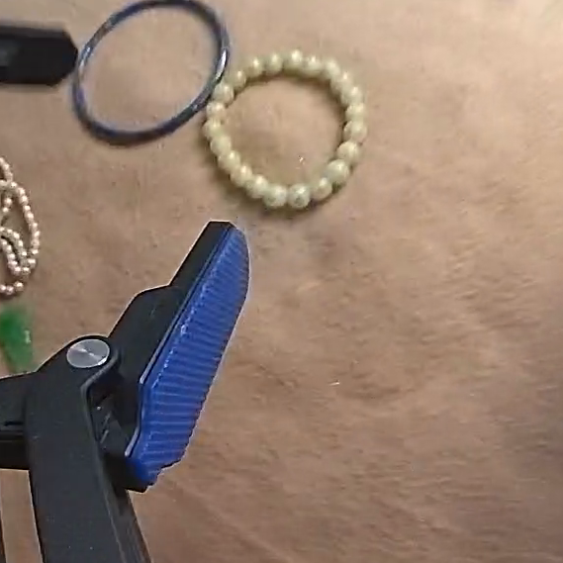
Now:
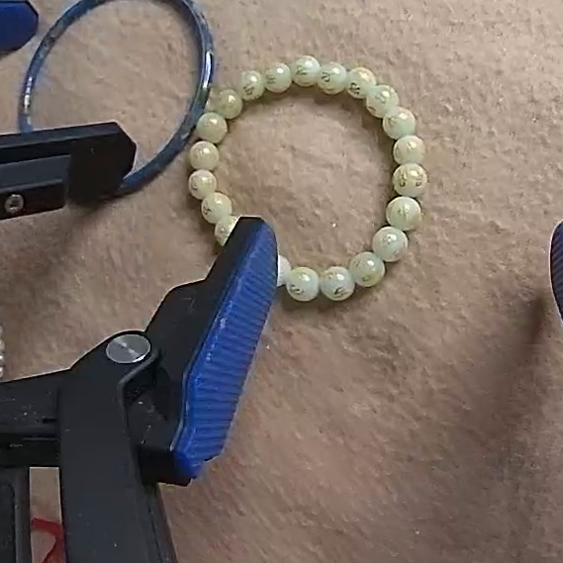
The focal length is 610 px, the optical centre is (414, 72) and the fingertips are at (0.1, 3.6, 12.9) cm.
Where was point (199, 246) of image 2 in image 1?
[205, 170]
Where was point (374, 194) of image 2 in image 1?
[330, 141]
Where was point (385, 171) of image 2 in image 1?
[339, 126]
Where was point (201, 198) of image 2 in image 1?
[210, 138]
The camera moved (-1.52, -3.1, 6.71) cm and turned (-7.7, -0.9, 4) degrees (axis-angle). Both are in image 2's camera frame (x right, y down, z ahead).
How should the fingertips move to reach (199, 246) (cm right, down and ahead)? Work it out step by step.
In image 1: (205, 170)
Lens distortion: noticeable, but triangulation still works here
With the camera's turn undone = (205, 170) rotated by (7.7, 0.9, -4) degrees = (223, 101)
Parallax in y = 101 - 246 = -145 px
Pixels from centre = 101 - 72 = 29 px
Depth = (focal length × move down - pixels from centre × move ahead) / parallax = (610 × (-3.1) - 29 × 6.71) / (-145) = (-1891 - 194.59) / (-145) = -2085.59 / (-145) = 14.4 cm
Right of the camera ≈ -5.4 cm
Down from the camera ≈ 4.4 cm
From the fingertips = (right, down, depth) - fingertips = (-5.4, 4.4, 14.4) - (0.1, 3.6, 12.9) = (-5.5, 0.8, 1.5) cm
Would closing now pinch that exact spot? no
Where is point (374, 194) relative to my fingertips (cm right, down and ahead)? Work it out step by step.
In image 1: (330, 141)
Lens distortion: small
With the camera's turn undone = (330, 141) rotated by (7.7, 0.9, -4) degrees = (342, 64)
Parallax in y = 64 - 194 = -130 px
Pixels from centre = 64 - 72 = -8 px
Depth = (focal length × move down - pixels from centre × move ahead) / parallax = (610 × (-3.1) - (-8) × 6.71) / (-130) = (-1891 - (-53.68)) / (-130) = -1837.32 / (-130) = 14.1 cm
Right of the camera = (x - centre x) × depth / focal length = (374 - 414) × 14.1 / 610 = -0.9 cm
Down from the camera = (y - centre y) × depth / focal length = (194 - 72) × 14.1 / 610 = 2.8 cm
From the fingertips = (right, down, depth) - fingertips = (-0.9, 2.8, 14.1) - (0.1, 3.6, 12.9) = (-1.0, -0.8, 1.2) cm
Would closing now pinch that exact spot? maybe
